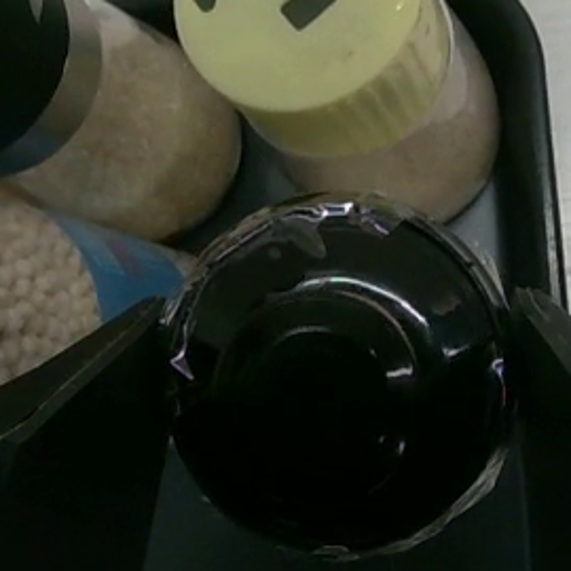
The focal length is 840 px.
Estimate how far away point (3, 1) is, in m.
0.145
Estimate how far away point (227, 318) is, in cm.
12.8
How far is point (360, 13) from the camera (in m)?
0.144
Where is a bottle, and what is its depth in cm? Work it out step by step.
Location: (314, 17)
Edge pixels: (242, 110), (442, 0)
Size in the image = sqrt((442 - 242)^2 + (110 - 0)^2) = 228 px
Actual size ≈ 4.2 cm
Depth = focal length * actual size / size in the image = 840 * 4.2 / 228 = 15.5 cm
